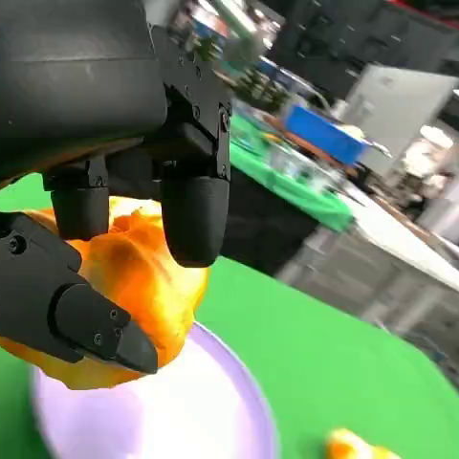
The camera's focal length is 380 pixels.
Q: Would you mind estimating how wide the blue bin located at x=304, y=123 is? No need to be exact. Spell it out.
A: Seventy-one millimetres
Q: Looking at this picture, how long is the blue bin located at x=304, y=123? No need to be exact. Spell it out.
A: Two hundred twenty-eight millimetres
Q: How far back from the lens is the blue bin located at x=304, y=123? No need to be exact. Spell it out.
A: One thousand eighty-two millimetres
